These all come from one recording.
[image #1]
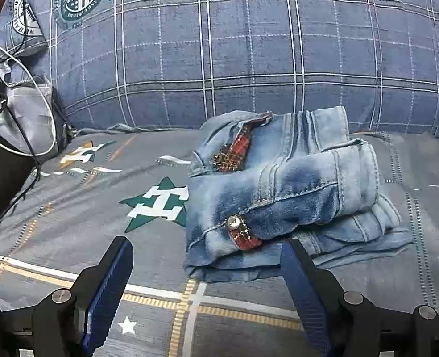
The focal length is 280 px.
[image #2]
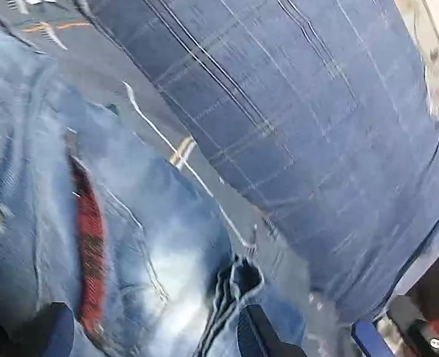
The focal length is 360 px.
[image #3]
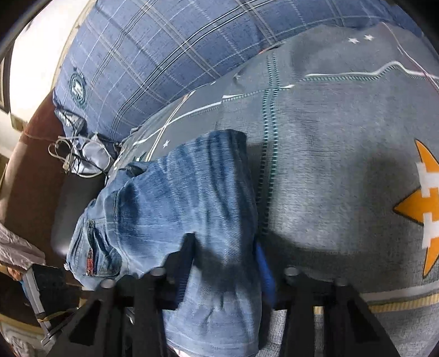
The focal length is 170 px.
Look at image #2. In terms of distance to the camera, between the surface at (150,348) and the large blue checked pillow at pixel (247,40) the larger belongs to the large blue checked pillow at pixel (247,40).
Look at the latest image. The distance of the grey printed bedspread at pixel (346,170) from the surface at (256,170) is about 7.8 centimetres.
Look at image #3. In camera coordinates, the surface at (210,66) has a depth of 32.5 centimetres.
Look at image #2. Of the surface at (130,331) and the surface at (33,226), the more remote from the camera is the surface at (130,331).
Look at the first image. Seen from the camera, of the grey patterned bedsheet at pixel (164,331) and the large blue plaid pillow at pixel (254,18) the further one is the large blue plaid pillow.
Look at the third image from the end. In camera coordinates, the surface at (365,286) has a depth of 21.7 centimetres.
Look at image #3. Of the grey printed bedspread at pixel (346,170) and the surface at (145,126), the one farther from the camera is the surface at (145,126).
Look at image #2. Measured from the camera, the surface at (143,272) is 23.3 centimetres away.
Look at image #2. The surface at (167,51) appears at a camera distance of 48.7 centimetres.
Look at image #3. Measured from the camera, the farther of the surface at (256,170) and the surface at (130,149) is the surface at (130,149).
